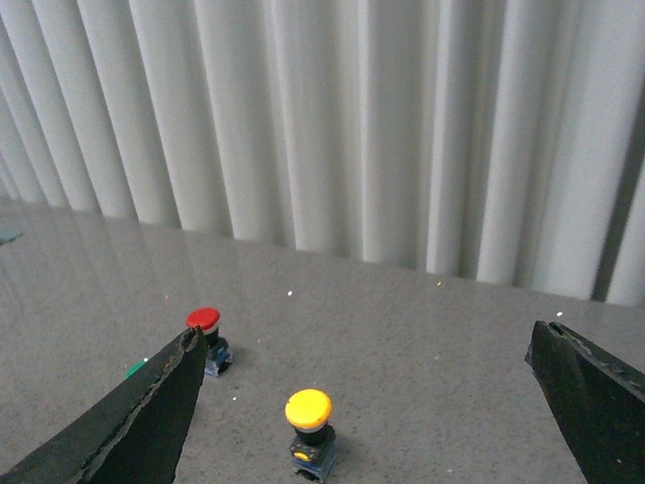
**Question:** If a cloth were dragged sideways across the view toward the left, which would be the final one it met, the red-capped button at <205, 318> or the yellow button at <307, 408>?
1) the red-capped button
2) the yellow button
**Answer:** 1

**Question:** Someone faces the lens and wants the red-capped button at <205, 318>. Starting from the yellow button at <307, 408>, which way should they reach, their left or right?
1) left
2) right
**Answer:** 2

